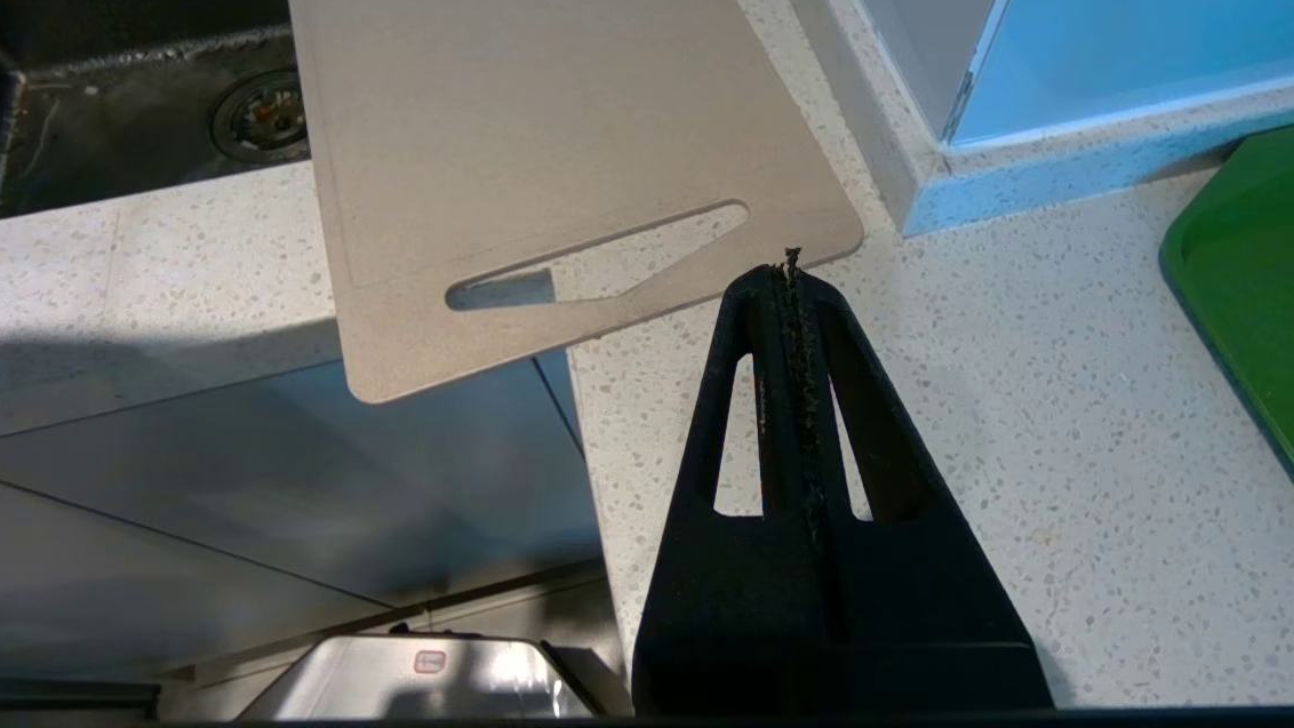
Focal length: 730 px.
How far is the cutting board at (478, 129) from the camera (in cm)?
39.1
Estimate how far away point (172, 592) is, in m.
0.710
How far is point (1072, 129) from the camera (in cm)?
34.1
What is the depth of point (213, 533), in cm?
59.6
